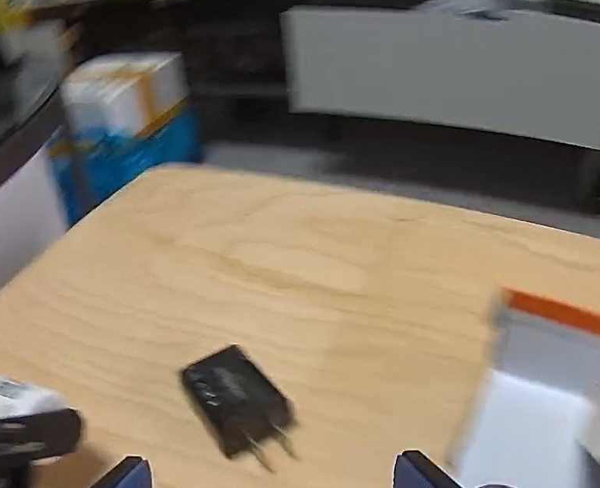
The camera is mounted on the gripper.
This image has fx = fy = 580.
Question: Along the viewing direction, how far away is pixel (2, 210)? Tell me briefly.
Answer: From the lens, pixel (2, 210) is about 0.531 m away.

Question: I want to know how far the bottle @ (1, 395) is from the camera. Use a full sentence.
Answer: The distance between the lens and the bottle @ (1, 395) is 0.200 m.

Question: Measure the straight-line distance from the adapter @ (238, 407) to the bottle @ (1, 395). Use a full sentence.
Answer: The actual distance between the adapter @ (238, 407) and the bottle @ (1, 395) is close to 0.099 m.

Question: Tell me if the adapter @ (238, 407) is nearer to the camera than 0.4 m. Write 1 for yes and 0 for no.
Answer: 1

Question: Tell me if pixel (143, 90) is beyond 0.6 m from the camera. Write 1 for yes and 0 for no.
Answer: 1

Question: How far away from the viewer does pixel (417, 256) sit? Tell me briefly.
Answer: The image puts pixel (417, 256) at a depth of 0.358 m.

